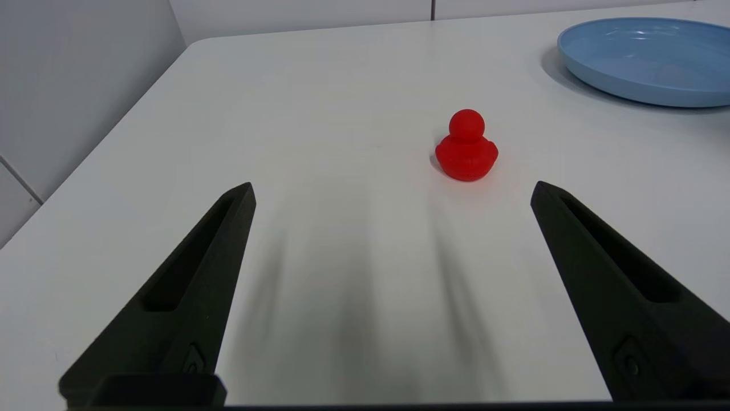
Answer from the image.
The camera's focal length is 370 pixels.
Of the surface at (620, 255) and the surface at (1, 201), the surface at (1, 201) is lower.
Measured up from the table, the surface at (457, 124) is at 3.4 centimeters.
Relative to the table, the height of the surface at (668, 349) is 11.3 centimeters.
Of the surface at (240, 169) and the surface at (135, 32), the surface at (240, 169) is lower.
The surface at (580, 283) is 9.8 centimeters above the table.
